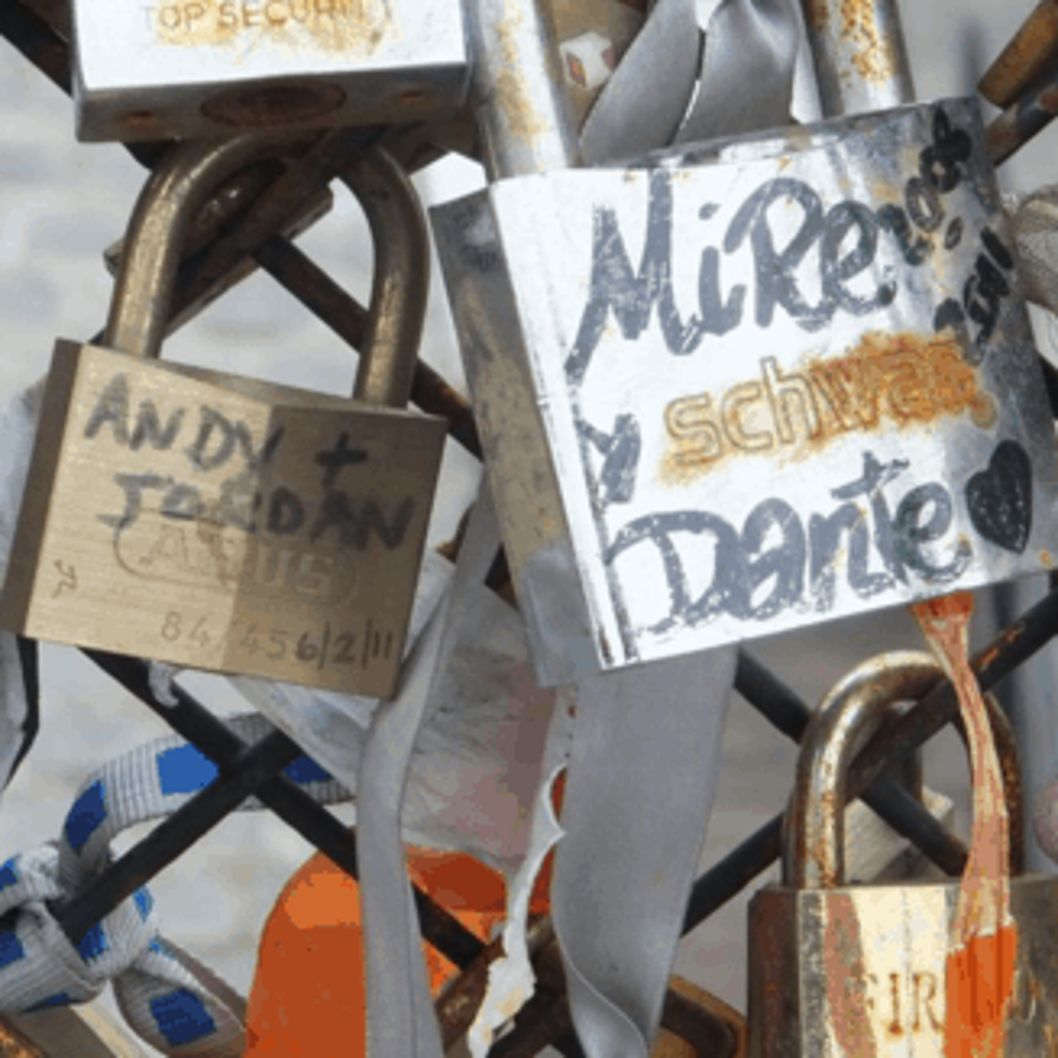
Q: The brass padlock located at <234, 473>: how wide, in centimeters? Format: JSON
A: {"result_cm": 4.2}
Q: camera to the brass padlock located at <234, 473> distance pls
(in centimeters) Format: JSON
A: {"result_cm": 41.2}
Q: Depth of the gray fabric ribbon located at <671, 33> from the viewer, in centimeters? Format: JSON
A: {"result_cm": 39.4}
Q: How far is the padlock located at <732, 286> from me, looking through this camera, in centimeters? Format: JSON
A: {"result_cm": 37.6}
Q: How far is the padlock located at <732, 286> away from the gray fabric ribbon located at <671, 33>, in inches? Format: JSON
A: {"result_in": 1.2}
